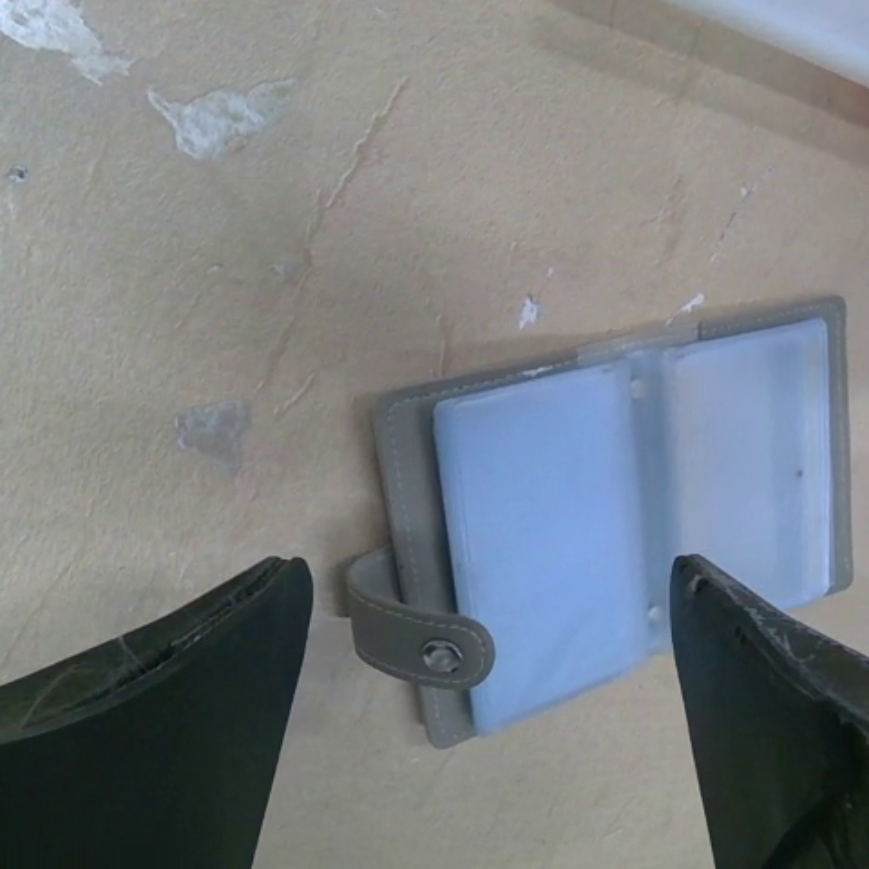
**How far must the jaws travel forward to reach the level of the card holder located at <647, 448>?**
Still 0.067 m.

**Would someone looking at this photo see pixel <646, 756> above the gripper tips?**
No.

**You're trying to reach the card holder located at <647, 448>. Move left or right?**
Right, judging by the image.

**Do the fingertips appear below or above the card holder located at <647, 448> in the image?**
In the image, the fingertips are below the card holder located at <647, 448>.

